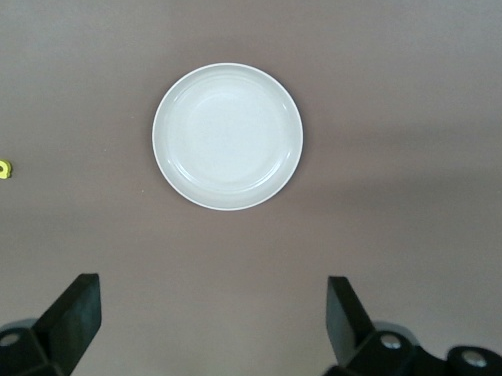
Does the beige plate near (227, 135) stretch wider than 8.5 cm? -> yes
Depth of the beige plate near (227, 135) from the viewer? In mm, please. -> 529 mm
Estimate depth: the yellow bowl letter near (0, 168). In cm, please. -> 54.1 cm
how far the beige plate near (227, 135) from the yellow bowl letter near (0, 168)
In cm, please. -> 32.4 cm
